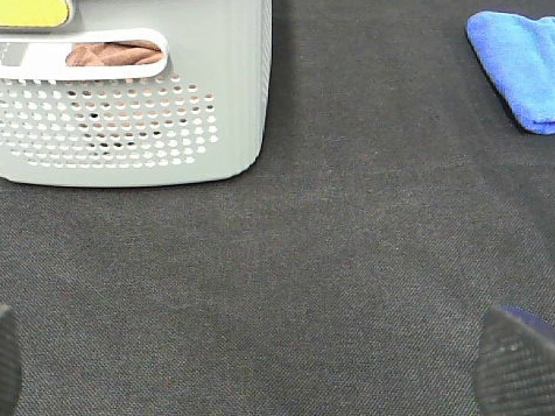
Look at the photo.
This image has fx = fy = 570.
Depth order question: does the spot at (451, 63) come after the spot at (211, 92) going away from the camera? Return a boolean. true
Depth order question: does the spot at (265, 185) come after the spot at (202, 21) going away from the camera? Return a boolean. true
Estimate depth: the spot at (6, 82). The camera depth at the spot at (6, 82) is 368 millimetres.
Camera-to-spot at (324, 351) range? From where the picture was taken, the spot at (324, 351) is about 372 millimetres away.
